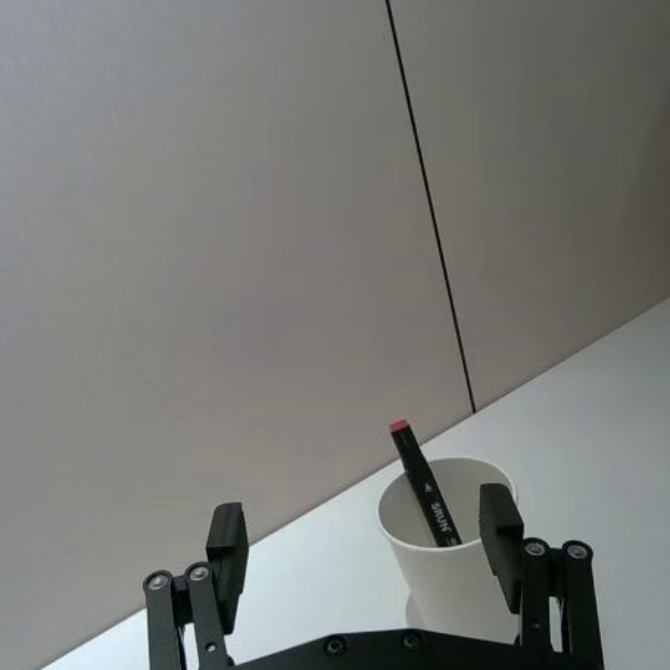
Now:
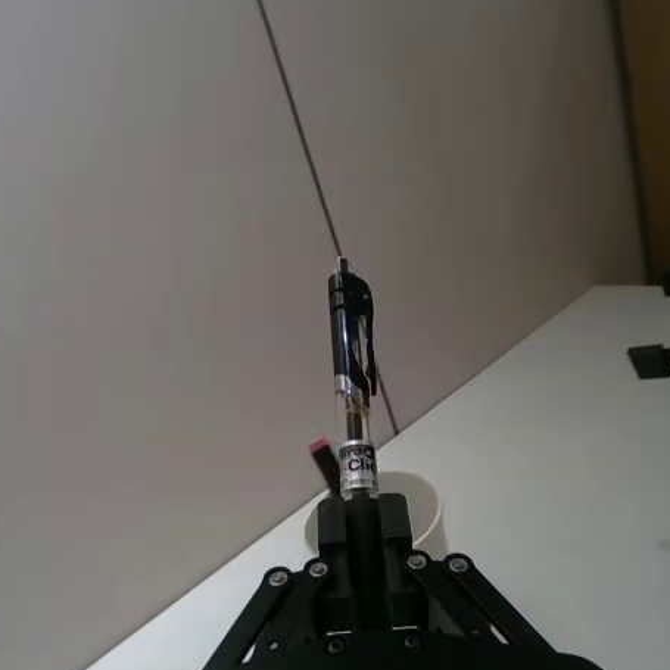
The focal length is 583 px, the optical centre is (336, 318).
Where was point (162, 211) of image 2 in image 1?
[265, 180]
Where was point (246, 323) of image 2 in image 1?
[337, 293]
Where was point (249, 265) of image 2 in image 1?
[344, 237]
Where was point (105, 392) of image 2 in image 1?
[201, 350]
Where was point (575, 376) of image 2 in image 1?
[669, 373]
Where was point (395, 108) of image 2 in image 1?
[505, 80]
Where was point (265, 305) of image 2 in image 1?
[356, 277]
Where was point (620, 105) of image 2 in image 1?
out of view
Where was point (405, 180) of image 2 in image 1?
[509, 156]
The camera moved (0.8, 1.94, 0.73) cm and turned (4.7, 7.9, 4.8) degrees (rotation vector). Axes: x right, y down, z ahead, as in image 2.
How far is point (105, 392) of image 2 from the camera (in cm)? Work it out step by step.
Same point in image 1: (201, 350)
Lens distortion: small
With the camera's turn undone = (201, 350) rotated by (-4.7, -7.9, -4.8) degrees = (117, 416)
Shift in y = 416 − 392 = 24 px
Pixels from centre = 416 − 318 = 98 px
Depth = (focal length × move down − pixels from centre × move ahead) / shift = (583 × 1.94 − 98 × 0.73) / 24 = (1131.02 − 71.54) / 24 = 1059.48 / 24 = 44.1 cm
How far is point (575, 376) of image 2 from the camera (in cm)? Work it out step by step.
Same point in image 1: (669, 373)
Lens distortion: small
With the camera's turn undone = (669, 373) rotated by (-4.7, -7.9, -4.8) degrees = (577, 393)
Shift in y = 393 − 376 = 17 px
Pixels from centre = 393 − 318 = 75 px
Depth = (focal length × move down − pixels from centre × move ahead) / shift = (583 × 1.94 − 75 × 0.73) / 17 = (1131.02 − 54.75) / 17 = 1076.27 / 17 = 63.3 cm
